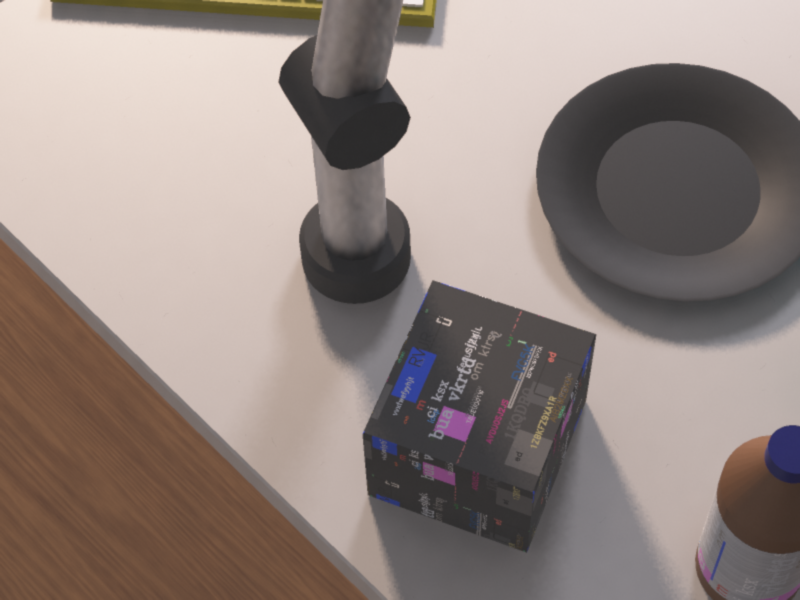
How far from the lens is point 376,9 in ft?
3.27

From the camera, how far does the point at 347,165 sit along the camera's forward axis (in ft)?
3.57

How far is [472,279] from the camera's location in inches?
48.77

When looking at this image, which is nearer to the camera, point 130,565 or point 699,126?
point 699,126

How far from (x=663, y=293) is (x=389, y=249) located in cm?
19.1

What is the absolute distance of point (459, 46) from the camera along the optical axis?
1.34m

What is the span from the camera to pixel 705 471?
1.16 metres

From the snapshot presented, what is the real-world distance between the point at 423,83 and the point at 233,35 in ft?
0.51

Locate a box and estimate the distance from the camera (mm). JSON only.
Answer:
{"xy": [478, 414], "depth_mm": 1081}

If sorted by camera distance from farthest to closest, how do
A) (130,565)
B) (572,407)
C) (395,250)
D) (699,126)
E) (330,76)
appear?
(130,565), (699,126), (395,250), (572,407), (330,76)

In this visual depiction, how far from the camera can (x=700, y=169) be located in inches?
50.31

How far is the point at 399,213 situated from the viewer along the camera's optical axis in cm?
122.7

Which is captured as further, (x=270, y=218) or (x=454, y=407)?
(x=270, y=218)

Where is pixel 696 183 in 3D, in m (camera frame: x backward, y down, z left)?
(-1.272, -0.084, -0.215)

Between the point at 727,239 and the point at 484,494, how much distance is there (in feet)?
0.96

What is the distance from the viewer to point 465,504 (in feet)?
3.63

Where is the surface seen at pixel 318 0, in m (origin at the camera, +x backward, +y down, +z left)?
(-1.353, -0.231, 0.063)

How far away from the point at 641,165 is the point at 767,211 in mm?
97
